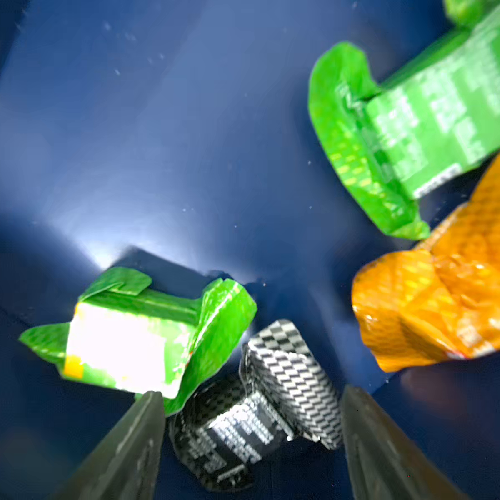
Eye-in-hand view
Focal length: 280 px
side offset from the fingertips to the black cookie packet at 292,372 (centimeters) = right by 1.5
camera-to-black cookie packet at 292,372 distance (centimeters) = 10.4
